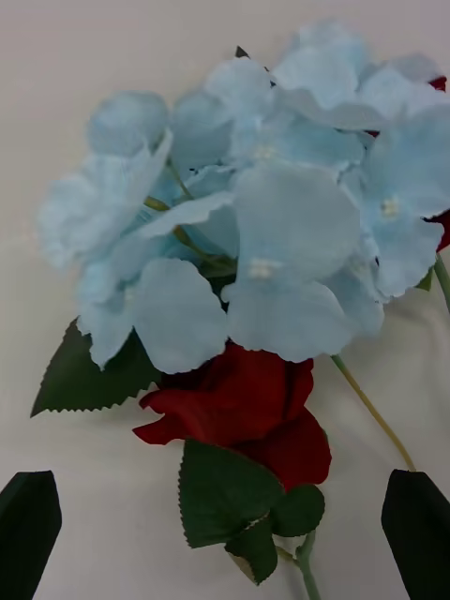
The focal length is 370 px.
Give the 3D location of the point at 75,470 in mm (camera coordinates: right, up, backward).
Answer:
(-79, -91, -195)

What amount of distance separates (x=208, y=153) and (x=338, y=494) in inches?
7.44

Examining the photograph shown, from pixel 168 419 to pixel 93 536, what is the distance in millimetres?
88

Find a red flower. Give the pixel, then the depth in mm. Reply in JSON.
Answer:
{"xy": [244, 412], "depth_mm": 147}

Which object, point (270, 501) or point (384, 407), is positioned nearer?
point (270, 501)

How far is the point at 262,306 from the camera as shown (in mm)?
113

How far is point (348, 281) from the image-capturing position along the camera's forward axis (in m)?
0.113

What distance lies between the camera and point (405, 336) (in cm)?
20.8

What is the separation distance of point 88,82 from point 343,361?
21.3 centimetres

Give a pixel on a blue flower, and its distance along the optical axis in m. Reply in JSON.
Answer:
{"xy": [262, 197], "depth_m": 0.099}

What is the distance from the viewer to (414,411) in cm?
20.7

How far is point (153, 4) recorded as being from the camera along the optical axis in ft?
0.685

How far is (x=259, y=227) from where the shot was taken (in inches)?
4.04

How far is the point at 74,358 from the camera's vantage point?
15.6 centimetres

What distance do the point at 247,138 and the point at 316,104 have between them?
0.035 m

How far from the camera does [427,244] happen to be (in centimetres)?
11.4

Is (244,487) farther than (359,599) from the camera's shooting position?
No

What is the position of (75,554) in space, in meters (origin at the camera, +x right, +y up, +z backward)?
(-0.078, -0.136, -0.193)

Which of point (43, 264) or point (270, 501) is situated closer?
point (270, 501)
